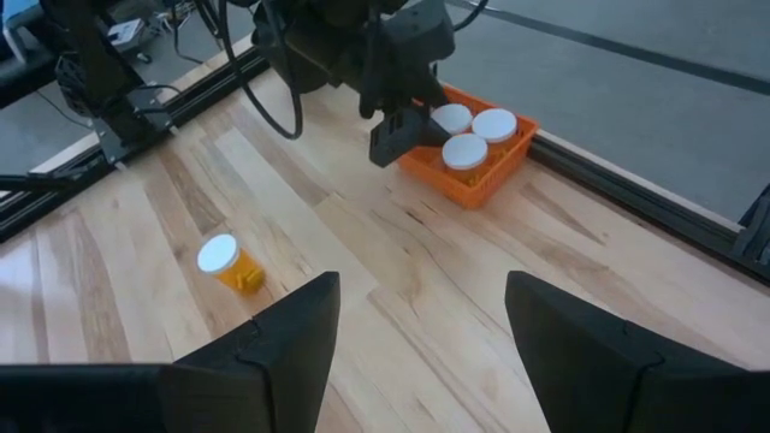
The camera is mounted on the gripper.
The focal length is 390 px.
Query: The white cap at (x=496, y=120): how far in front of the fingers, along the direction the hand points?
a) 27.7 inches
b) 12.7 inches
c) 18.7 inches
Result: b
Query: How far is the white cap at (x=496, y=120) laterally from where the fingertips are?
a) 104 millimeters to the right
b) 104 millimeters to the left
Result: a
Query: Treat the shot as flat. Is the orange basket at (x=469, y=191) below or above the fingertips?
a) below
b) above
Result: b
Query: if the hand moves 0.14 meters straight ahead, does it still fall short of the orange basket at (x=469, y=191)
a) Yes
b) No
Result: a
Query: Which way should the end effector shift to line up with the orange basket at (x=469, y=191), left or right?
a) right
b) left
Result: a
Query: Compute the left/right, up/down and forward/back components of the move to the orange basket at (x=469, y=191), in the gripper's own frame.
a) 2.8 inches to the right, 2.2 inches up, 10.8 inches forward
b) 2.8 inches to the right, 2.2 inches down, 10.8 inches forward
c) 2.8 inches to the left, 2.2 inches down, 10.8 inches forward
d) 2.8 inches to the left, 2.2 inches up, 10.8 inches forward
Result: b
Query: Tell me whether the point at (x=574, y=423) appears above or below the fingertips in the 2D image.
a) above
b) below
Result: b
